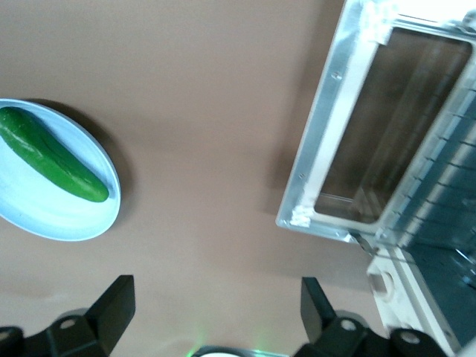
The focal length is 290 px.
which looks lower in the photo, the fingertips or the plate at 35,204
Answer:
the fingertips
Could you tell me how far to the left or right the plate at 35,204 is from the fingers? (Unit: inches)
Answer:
left by 12.3 in
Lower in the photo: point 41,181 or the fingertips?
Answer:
the fingertips
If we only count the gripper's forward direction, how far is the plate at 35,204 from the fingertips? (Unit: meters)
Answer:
roughly 0.285 m
